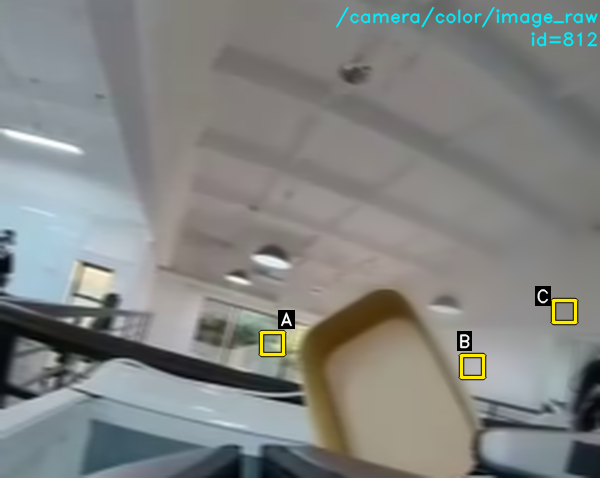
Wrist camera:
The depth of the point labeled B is 5.80 meters.
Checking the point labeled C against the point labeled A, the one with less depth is the point labeled C.
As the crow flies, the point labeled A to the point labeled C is 4.97 meters.
